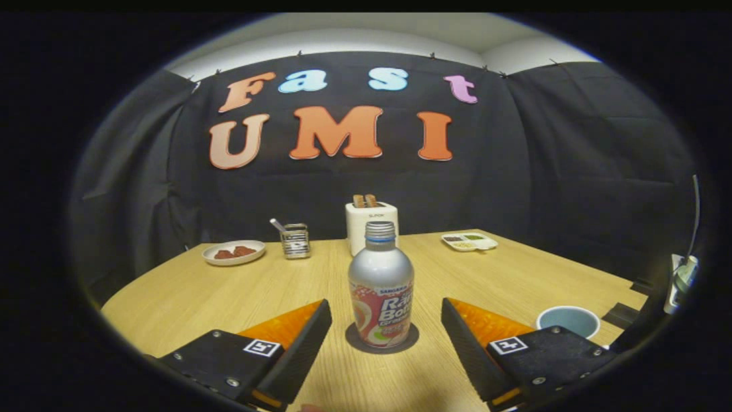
closest between the point at (534, 318) and the point at (542, 335) = the point at (542, 335)
larger camera distance the point at (275, 162) or the point at (436, 288) = the point at (275, 162)
small divided dish position in the image = (469, 241)
depth of the white toaster = 51.9 cm
silver bottle (x, y) = (381, 287)
